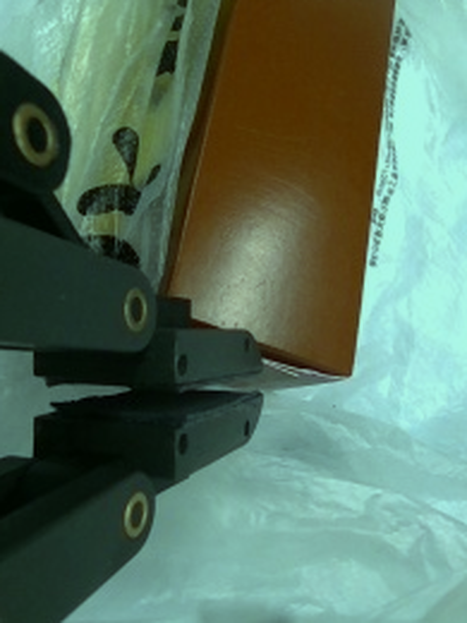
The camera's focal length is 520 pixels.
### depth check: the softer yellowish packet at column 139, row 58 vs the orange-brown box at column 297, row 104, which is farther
The softer yellowish packet

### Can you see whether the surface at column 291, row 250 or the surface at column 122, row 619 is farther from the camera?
The surface at column 122, row 619

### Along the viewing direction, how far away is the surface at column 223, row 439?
8.9 centimeters

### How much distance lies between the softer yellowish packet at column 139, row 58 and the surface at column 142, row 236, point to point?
6.6 centimeters

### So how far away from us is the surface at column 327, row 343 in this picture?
10.5 centimeters

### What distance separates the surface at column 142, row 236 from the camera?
10.1 centimeters

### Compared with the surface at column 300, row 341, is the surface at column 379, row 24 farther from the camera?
Yep

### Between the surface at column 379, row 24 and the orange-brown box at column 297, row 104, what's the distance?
4.9 centimeters

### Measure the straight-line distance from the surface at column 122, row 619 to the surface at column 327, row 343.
9.1 centimeters

